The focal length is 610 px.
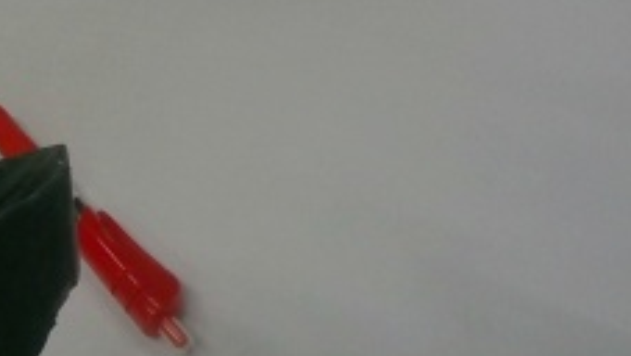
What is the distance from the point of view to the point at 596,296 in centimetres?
17.6

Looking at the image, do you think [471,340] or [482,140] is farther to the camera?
[482,140]

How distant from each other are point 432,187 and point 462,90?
5.7 cm

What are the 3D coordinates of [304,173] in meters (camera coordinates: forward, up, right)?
(0.213, 0.002, -0.004)

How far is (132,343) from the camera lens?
169 mm

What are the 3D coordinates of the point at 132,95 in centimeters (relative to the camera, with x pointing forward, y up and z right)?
(24.5, 3.4, -7.5)

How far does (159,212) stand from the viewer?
20.1cm

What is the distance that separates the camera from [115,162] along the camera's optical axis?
21.8 cm

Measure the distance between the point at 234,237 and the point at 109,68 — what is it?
113 millimetres

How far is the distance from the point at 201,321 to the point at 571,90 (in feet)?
0.56

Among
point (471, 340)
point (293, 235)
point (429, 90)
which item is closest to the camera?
point (471, 340)

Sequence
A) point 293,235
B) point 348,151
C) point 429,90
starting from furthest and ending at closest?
point 429,90 > point 348,151 > point 293,235

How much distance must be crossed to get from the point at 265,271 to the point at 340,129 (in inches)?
2.68

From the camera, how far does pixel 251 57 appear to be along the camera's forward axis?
264mm

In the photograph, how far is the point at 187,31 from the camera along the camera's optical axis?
278mm

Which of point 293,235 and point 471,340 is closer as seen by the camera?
point 471,340

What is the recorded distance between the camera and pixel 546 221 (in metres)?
0.20

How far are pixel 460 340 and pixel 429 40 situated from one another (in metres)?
0.15

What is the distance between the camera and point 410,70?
9.98 inches

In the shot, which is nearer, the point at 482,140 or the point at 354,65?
the point at 482,140

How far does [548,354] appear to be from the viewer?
16.5 cm

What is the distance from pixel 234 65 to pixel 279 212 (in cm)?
8.7

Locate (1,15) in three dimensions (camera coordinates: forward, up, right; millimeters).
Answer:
(294, 81, -157)
